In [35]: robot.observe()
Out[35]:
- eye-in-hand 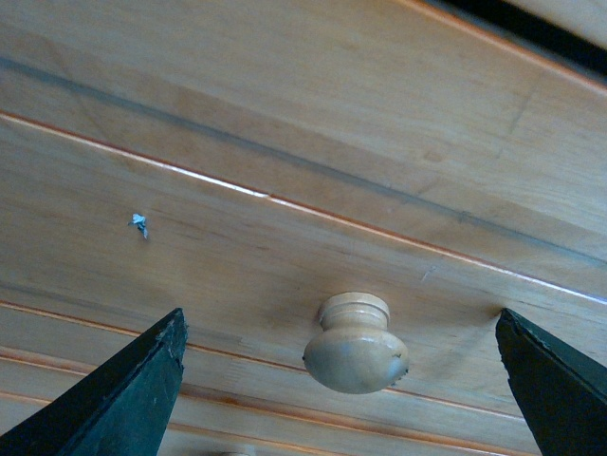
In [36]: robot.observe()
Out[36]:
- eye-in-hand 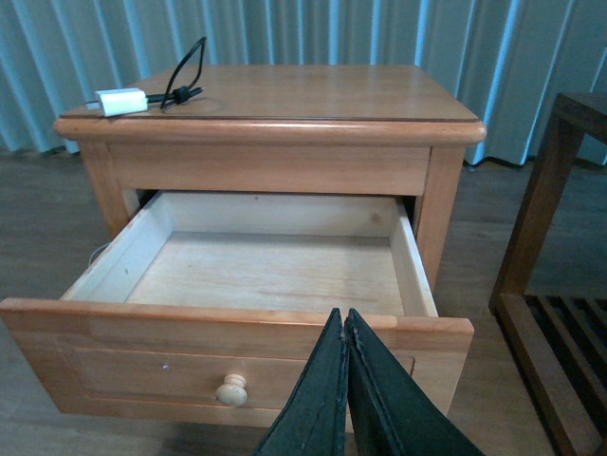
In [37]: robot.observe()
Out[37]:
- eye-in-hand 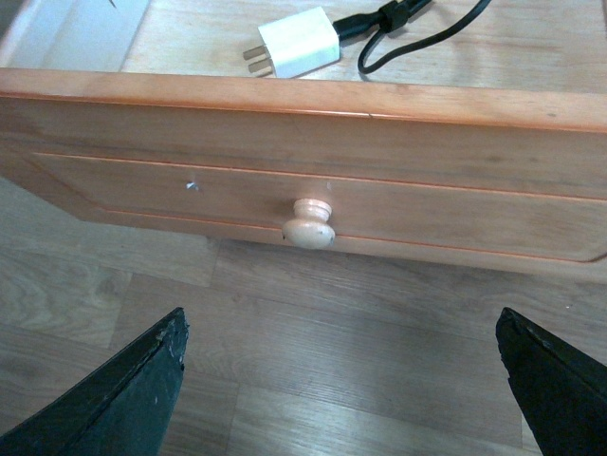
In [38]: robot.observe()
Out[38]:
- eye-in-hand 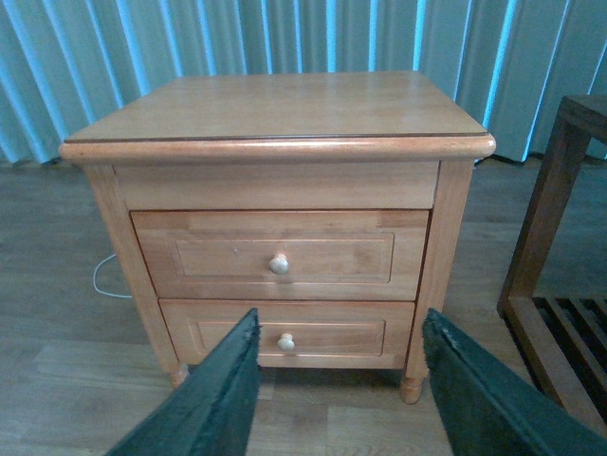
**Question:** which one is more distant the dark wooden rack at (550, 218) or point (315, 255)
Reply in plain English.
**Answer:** Ranking the dark wooden rack at (550, 218) and point (315, 255) by depth, the farther comes out as the dark wooden rack at (550, 218).

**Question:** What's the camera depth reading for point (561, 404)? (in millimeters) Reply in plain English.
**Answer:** Seen from the camera, point (561, 404) lies at a depth of 601 mm.

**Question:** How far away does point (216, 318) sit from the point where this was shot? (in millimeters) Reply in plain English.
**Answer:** The scene depth at point (216, 318) is 569 mm.

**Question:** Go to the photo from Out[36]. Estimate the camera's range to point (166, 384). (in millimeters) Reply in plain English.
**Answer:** The distance between the camera and point (166, 384) comes out to 332 mm.

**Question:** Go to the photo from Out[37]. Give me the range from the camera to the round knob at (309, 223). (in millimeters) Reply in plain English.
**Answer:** Along the camera's viewing axis, the round knob at (309, 223) is 171 mm out.

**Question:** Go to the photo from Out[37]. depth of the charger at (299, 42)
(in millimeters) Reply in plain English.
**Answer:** The range from the camera to the charger at (299, 42) is 246 mm.

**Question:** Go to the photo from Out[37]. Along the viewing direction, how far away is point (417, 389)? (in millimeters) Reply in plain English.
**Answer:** The distance from the camera to point (417, 389) is 449 mm.

